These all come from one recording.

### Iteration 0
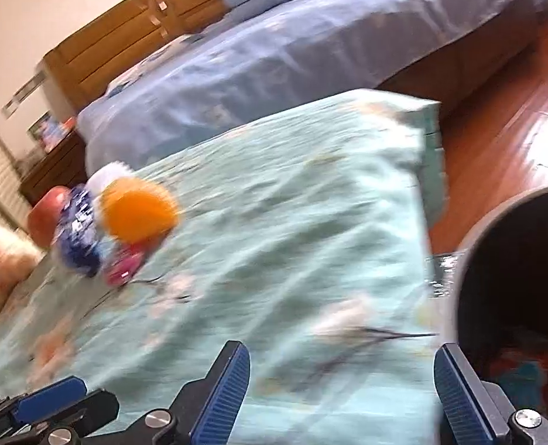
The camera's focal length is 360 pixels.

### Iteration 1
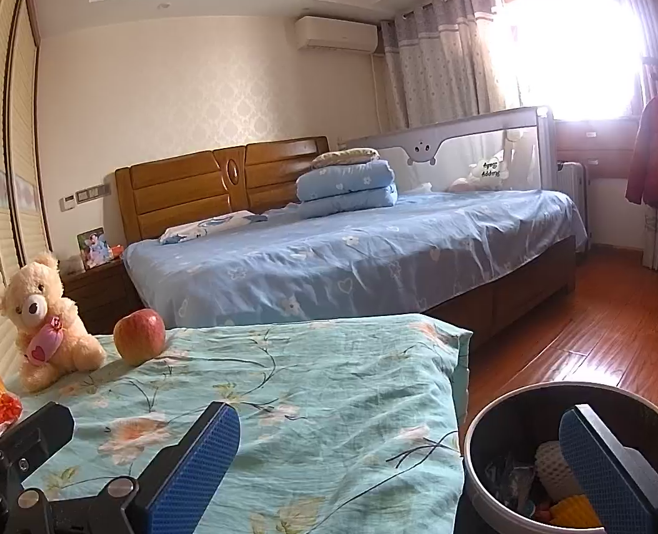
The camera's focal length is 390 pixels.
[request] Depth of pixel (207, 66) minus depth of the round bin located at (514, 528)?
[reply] ~2453 mm.
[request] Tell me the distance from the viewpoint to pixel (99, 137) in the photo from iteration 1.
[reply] ~2281 mm.
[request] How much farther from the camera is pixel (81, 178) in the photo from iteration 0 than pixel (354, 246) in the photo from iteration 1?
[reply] 1114 mm.
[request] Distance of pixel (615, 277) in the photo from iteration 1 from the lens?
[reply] ~1755 mm.
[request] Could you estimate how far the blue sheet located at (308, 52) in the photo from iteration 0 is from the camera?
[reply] ~683 mm.
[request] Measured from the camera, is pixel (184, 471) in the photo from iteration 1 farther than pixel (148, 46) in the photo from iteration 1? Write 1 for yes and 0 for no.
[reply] 0
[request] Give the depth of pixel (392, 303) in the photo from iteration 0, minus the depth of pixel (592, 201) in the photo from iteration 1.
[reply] -2020 mm.
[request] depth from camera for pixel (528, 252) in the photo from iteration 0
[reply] ~194 mm.
